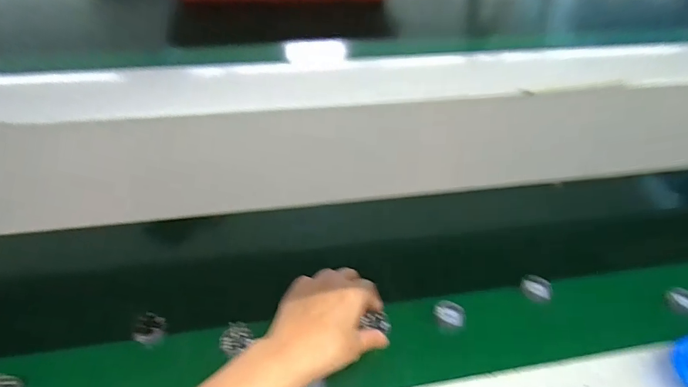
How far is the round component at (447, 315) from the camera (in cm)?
45.8
